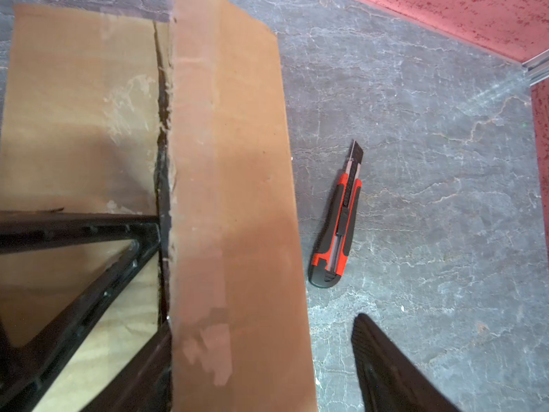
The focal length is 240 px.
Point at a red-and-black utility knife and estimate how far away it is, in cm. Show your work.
Pixel: (330, 258)
Edges: (321, 287), (362, 150)
Apparent size = √((362 − 321)² + (287 − 150)²) = 143 px
Physical size ≈ 18.2 cm
Depth = focal length × physical size ÷ apparent size = 240 × 18.2 ÷ 143 = 30.5 cm
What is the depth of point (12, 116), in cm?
10.5
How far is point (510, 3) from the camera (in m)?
0.392
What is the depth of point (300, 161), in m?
0.316
